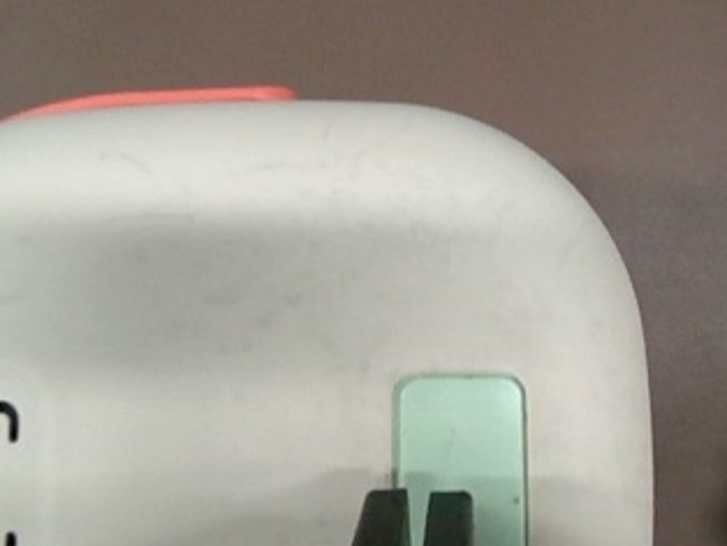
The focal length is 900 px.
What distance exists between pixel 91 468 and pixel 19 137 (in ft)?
0.233

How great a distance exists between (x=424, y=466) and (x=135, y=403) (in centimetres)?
5.9

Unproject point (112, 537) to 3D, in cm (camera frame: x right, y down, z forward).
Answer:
(-4.9, 5.2, 18.9)

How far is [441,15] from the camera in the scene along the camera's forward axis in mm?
364

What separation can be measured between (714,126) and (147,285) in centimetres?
24.8

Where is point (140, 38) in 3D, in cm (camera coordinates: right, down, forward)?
(-9.4, -10.1, 39.1)

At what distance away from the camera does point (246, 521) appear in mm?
182

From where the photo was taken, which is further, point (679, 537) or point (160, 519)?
point (679, 537)

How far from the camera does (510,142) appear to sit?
183mm

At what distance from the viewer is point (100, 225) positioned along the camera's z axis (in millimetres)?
188

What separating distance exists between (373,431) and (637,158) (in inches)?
8.52

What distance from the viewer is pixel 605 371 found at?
17.3 centimetres

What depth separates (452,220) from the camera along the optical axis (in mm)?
173

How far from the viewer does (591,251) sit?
0.579ft

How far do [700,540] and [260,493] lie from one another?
8.96 inches

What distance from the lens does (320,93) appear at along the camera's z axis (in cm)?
37.5

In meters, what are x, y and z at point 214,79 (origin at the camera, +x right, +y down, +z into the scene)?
(-0.062, -0.082, 0.384)

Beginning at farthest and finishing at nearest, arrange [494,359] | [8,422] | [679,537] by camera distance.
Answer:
[679,537] → [8,422] → [494,359]

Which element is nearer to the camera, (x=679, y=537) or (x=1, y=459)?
(x=1, y=459)

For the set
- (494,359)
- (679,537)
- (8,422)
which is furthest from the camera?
(679,537)

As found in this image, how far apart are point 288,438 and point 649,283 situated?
0.212 metres

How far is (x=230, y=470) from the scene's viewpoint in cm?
18.2

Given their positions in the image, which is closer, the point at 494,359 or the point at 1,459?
the point at 494,359
